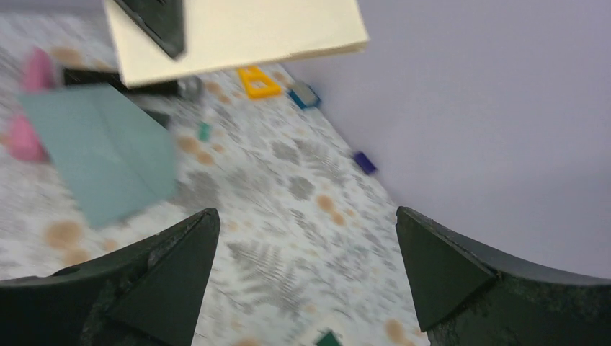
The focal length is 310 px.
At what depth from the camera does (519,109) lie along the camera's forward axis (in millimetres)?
511

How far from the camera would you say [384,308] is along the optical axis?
55.3 cm

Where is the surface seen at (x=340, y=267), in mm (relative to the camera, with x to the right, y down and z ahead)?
(58, 164, 564)

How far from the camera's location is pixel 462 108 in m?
0.573

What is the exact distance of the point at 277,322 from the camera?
46.0cm

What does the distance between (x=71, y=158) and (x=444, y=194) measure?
2.160ft

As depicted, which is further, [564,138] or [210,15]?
[564,138]

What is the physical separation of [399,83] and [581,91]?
0.293m

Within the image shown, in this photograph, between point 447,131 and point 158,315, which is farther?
point 447,131

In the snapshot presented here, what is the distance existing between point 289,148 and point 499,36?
0.429 metres

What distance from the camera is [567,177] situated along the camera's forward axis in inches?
19.44

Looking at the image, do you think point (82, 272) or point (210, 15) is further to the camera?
point (210, 15)

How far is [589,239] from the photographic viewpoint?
499 mm

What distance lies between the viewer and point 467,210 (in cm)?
62.6

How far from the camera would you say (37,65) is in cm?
49.4

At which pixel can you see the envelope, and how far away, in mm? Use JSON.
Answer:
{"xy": [101, 151], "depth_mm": 463}

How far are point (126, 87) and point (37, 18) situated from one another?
239 mm

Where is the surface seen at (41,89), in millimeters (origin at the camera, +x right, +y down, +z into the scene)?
(-414, -136, 478)

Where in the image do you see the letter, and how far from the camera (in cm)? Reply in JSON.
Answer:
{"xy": [238, 29], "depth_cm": 23.3}
